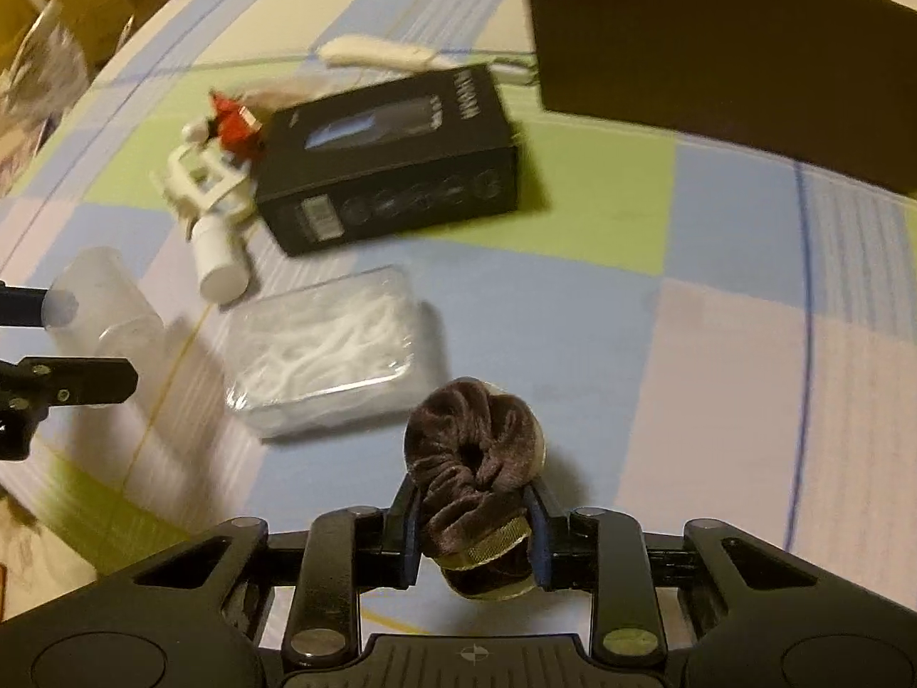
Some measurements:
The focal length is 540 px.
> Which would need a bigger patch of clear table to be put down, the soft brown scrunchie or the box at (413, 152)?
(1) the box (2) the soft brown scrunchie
1
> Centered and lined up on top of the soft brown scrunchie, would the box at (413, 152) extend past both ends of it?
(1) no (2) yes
2
